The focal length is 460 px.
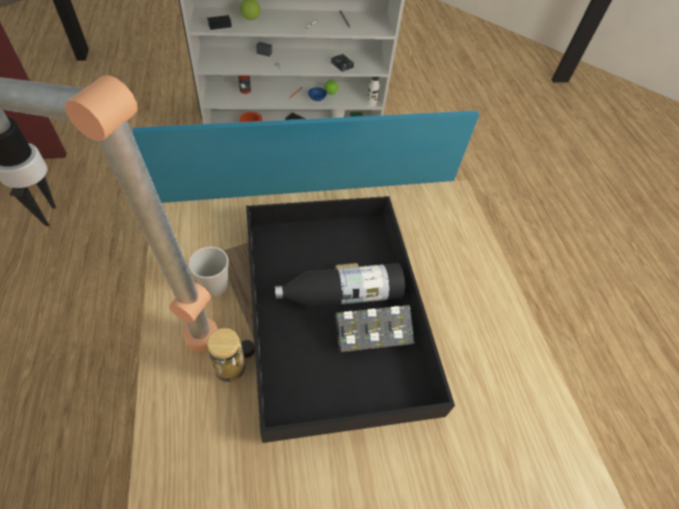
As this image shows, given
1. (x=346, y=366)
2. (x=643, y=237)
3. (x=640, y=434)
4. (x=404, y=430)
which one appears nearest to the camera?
(x=404, y=430)

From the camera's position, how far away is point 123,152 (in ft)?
2.061

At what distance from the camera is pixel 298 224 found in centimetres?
130.8

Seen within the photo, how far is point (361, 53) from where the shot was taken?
216.6cm

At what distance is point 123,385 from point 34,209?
1015mm

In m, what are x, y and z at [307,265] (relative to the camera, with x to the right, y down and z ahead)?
(-0.084, 0.030, 1.225)

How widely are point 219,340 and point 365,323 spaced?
33.2cm

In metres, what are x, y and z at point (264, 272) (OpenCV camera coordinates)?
(-0.195, 0.047, 1.201)

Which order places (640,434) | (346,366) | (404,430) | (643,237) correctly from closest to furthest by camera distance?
(404,430), (346,366), (640,434), (643,237)

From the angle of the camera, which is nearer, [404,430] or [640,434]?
[404,430]

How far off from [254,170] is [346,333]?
2.046 feet

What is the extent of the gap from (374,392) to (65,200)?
1885 mm

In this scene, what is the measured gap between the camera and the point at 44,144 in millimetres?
2259

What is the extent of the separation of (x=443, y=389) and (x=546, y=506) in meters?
0.294

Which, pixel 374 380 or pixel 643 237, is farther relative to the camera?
pixel 643 237

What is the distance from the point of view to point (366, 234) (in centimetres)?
130.6

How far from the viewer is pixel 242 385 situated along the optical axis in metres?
1.019

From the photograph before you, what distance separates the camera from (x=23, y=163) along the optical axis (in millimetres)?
794

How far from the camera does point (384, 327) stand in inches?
42.16

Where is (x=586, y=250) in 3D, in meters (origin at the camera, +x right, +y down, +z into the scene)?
(1.193, -0.018, 2.251)

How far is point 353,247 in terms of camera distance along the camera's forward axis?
1276 millimetres

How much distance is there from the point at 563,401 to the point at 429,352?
12.81 inches
